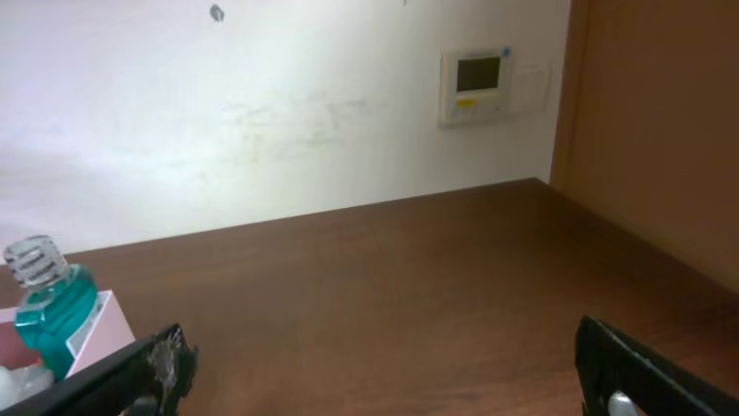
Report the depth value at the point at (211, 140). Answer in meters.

About 0.595 m from the camera.

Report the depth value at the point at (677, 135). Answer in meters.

About 0.536 m from the camera.

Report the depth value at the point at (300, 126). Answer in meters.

About 0.622 m from the camera.

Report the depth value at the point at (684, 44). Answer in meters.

About 0.509 m from the camera.

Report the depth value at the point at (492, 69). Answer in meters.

About 0.655 m from the camera.

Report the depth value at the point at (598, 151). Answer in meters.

About 0.686 m from the camera.

